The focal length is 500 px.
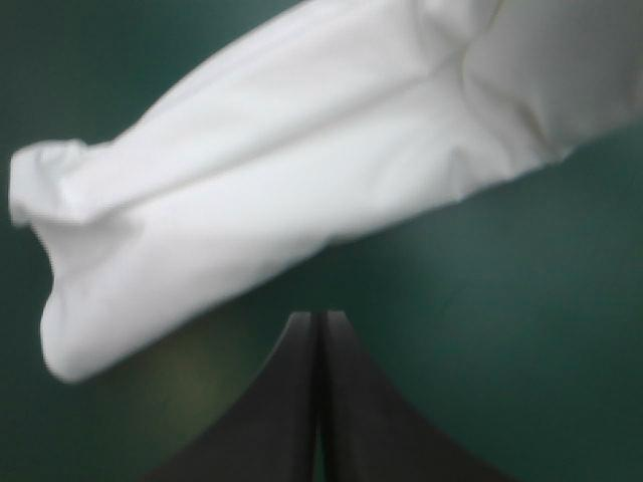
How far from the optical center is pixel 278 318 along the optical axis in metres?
0.294

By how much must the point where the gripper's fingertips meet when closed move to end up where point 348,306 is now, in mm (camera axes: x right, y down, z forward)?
(16, 21, 170)

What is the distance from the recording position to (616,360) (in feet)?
0.902

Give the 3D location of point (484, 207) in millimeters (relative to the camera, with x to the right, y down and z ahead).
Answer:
(95, -5, 283)

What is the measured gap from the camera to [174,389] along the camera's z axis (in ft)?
0.983

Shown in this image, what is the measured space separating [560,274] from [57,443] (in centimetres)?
31.4

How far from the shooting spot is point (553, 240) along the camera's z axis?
0.914 ft

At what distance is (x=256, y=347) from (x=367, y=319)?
68mm

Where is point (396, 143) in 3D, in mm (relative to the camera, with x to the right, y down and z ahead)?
(42, -39, 263)

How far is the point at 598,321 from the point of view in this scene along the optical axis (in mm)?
276

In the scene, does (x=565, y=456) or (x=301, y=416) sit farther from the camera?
(x=565, y=456)

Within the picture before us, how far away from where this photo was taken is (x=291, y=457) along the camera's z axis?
0.063 meters

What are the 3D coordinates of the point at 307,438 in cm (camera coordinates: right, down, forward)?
(-0.1, 3.2, 7.2)

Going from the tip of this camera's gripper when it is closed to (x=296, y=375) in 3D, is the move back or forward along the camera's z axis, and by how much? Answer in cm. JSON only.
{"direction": "back", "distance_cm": 3.3}

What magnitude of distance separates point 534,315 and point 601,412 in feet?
0.205

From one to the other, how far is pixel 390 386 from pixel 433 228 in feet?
0.691

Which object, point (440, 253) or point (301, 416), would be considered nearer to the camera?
point (301, 416)

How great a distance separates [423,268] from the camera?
0.940ft

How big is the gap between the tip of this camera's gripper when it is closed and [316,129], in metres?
0.165

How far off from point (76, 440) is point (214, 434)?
0.955 ft

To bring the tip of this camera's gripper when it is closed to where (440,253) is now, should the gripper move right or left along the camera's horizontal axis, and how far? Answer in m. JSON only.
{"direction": "right", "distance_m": 0.069}

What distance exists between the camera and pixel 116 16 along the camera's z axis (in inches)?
12.17

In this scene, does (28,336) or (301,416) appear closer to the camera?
(301,416)

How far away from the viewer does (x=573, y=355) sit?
0.277 meters

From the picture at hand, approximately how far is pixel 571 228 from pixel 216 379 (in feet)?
0.724
